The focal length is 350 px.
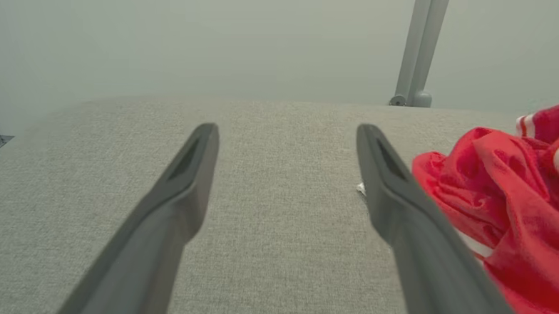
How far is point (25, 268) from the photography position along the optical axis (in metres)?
0.240

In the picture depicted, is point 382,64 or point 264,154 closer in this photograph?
point 264,154

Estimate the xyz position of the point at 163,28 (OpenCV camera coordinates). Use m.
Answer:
(-0.236, -0.263, 0.681)

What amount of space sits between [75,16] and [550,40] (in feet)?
3.190

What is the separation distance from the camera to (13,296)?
8.79 inches

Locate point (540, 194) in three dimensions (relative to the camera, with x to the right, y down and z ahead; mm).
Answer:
(165, 23, 221)

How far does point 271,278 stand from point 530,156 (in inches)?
7.40

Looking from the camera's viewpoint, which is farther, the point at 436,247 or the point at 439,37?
the point at 439,37

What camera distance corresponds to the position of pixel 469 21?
26.23 inches

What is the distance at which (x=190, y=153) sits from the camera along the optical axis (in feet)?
0.301

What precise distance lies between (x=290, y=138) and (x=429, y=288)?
0.998 ft

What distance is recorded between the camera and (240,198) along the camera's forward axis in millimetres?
293

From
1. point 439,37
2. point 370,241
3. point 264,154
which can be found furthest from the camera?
point 439,37

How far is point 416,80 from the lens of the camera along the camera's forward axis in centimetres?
74.1

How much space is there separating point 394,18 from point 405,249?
0.681m

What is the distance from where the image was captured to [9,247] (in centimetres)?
25.3

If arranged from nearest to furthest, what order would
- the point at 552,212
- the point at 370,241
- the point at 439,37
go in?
1. the point at 552,212
2. the point at 370,241
3. the point at 439,37

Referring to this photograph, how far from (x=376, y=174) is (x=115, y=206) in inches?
10.06

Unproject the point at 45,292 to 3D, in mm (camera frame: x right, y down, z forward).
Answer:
(-149, 86, 227)

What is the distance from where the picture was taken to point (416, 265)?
0.231ft

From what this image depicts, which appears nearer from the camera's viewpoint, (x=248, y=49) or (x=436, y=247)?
(x=436, y=247)

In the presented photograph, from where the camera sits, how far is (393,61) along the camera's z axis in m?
0.711

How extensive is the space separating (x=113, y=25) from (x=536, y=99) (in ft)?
3.047
